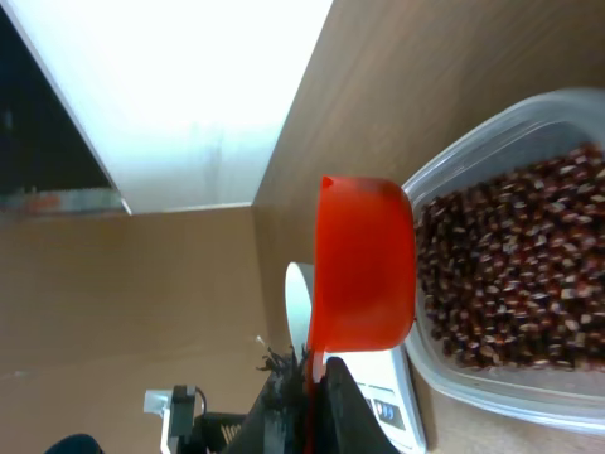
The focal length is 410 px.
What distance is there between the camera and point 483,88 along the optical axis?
0.865ft

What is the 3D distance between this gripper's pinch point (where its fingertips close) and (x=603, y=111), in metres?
0.11

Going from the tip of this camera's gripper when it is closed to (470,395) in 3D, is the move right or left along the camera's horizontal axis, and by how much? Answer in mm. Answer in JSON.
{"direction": "right", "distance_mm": 75}

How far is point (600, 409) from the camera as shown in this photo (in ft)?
0.41

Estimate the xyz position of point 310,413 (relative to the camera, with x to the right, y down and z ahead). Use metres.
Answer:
(0.002, 0.034, 0.076)

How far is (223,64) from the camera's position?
625 millimetres

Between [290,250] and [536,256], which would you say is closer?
[536,256]

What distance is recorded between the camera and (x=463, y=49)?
0.28 metres

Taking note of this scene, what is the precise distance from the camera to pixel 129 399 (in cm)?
111.9

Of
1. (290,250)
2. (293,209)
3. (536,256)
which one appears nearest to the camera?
(536,256)

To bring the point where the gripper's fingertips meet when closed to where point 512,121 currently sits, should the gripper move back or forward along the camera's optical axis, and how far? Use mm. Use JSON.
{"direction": "forward", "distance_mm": 55}

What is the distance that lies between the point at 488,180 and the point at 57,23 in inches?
22.09

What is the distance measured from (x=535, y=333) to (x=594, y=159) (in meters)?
0.08

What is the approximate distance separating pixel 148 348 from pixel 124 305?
0.14 m

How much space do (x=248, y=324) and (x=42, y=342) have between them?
0.55 metres

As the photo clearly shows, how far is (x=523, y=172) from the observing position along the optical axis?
18.4 centimetres

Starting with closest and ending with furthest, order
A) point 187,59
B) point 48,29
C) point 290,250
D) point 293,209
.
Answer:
point 48,29 < point 187,59 < point 293,209 < point 290,250

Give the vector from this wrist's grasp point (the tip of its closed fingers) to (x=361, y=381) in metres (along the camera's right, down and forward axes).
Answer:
(0.064, 0.142, 0.370)

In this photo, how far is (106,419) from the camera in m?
1.10

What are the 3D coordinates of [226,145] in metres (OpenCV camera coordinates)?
(-0.163, -0.175, 0.886)

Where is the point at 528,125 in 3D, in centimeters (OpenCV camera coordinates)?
(8.5, -3.8, 14.9)

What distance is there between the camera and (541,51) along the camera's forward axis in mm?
217

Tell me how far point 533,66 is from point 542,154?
3.27 inches

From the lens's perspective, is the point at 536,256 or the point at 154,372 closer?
the point at 536,256

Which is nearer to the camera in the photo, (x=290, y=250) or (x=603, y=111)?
(x=603, y=111)

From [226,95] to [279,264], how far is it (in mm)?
418

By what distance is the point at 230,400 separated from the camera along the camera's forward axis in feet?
3.86
